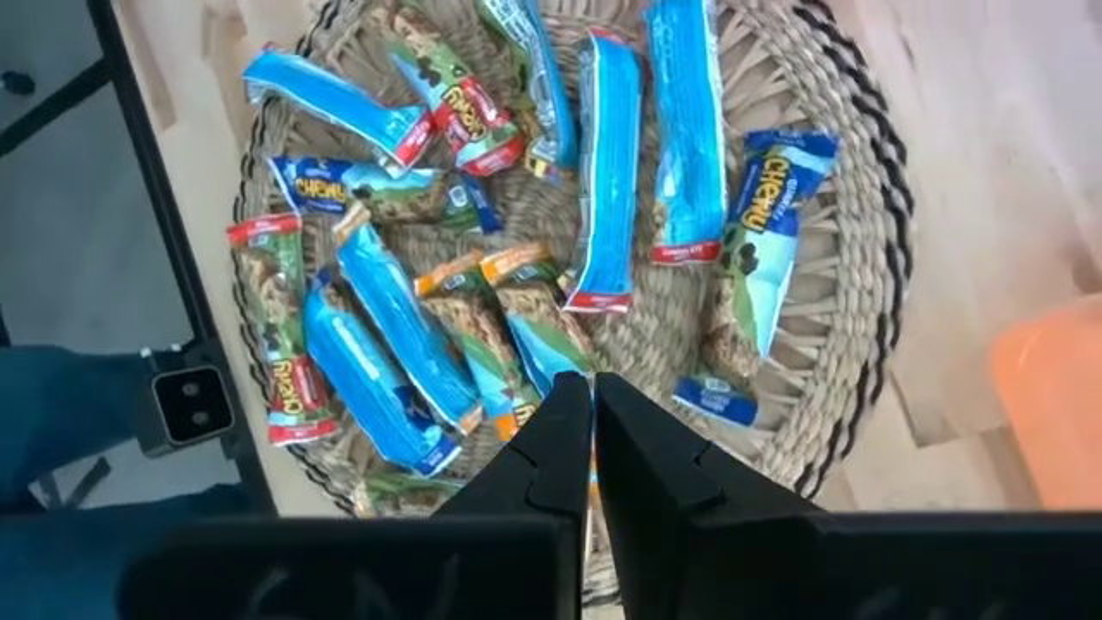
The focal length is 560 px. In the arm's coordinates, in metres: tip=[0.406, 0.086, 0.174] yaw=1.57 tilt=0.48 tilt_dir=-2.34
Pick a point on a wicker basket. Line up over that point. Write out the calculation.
Wicker basket: pixel (798, 83)
Spot straight below the gripper: (693, 336)
Gap right in the picture ≈ 0.045 m
Gap up in the picture ≈ 0.116 m
Picture right, in the arm's axes = (cos(yaw), sin(yaw)) = (cos(1.57), sin(1.57)) = (0.001, 1.000)
Picture up, in the arm's axes = (-sin(yaw), cos(yaw)) = (-1.000, 0.001)
Move = gap right × picture right + gap up × picture up = 0.045 × (0.001, 1.000) + 0.116 × (-1.000, 0.001) = (-0.116, 0.045) m
Goal = tip + move = (0.406, 0.086) + (-0.116, 0.045) = (0.290, 0.131) m
Length of the move = √((-0.116)² + 0.045²) = 0.124 m
Lined up to begin with (within 0.02 m)? 0.124 ≥ 0.02, so no
